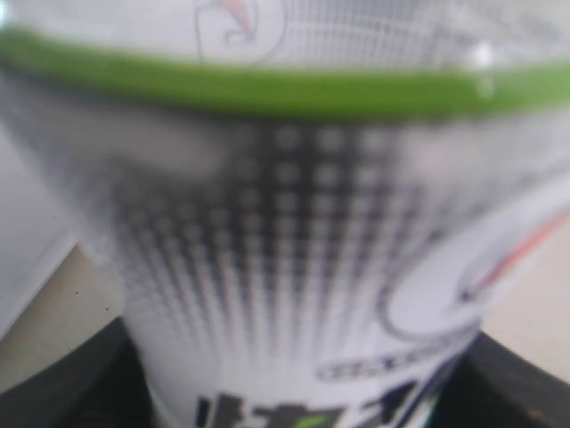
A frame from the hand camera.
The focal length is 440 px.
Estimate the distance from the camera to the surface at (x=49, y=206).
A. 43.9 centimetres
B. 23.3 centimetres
B
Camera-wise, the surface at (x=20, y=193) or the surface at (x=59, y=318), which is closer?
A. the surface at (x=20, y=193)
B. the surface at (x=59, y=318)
B
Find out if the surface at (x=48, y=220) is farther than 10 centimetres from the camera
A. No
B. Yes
B
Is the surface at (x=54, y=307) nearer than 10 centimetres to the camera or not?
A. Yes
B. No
B
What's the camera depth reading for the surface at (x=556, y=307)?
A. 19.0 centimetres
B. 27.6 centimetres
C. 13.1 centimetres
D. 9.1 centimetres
A
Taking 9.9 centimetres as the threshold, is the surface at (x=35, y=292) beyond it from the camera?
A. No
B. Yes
B
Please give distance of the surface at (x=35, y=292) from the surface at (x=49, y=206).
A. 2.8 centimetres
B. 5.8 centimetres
B
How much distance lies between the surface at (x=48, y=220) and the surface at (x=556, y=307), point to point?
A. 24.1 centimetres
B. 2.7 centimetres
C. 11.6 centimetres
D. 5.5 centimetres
A
